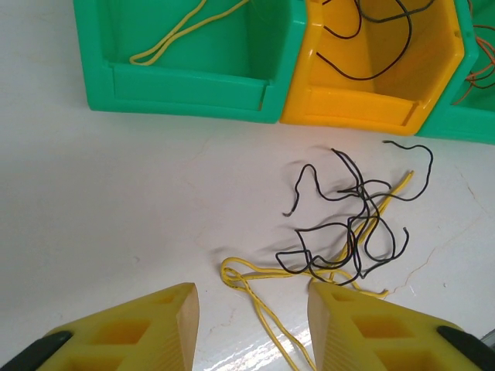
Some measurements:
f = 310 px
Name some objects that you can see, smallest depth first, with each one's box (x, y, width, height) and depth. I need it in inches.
- yellow wire: [220, 172, 194, 199]; 8.1 in
- yellow plastic bin: [281, 0, 183, 135]; 8.9 in
- green plastic bin: [74, 0, 233, 123]; 9.5 in
- black wire: [275, 141, 158, 145]; 9.7 in
- green plastic bin: [418, 0, 77, 144]; 9.9 in

